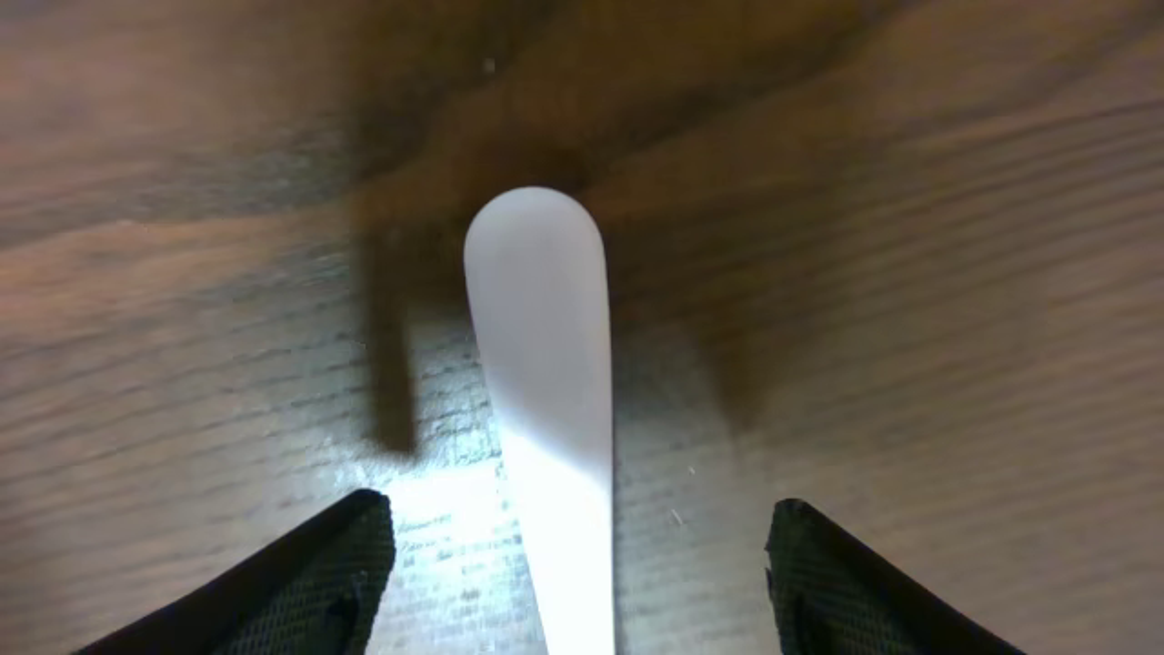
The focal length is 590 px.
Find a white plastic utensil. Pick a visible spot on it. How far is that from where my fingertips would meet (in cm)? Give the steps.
Where the fingertips would meet: at (575, 541), depth ≈ 9.5 cm
White plastic utensil: at (535, 262), depth ≈ 9.9 cm
Ahead = object depth - fingertip depth = 9.9 - 9.5 = 0.4 cm
Right of the fingertips ≈ -0.7 cm
Down from the fingertips ≈ -4.5 cm
Distance = √(ahead² + right² + down²) = √(0.4² + (-0.7)² + (-4.5)²) = 4.6 cm
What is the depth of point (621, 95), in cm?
9.3
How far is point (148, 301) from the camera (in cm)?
10.0
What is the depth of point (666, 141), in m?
0.095
